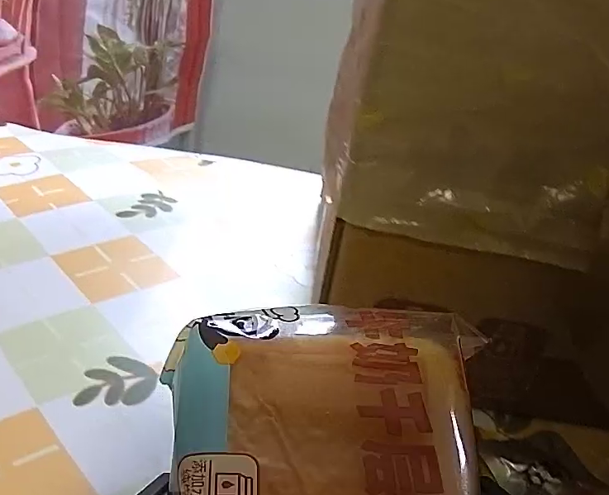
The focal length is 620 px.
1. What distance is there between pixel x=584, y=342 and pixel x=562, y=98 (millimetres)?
Best guess: 111 millimeters.
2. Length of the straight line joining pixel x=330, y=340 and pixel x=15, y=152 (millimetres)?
Around 406 millimeters.
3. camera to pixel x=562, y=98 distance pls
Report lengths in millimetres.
It's about 201 millimeters away.
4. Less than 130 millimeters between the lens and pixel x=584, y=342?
No.
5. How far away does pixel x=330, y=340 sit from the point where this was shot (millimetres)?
That's 139 millimeters.
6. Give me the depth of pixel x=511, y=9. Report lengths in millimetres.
Roughly 188 millimeters.
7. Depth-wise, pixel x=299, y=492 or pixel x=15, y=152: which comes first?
That would be pixel x=299, y=492.
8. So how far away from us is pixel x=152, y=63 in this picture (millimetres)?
Roughly 1250 millimeters from the viewpoint.
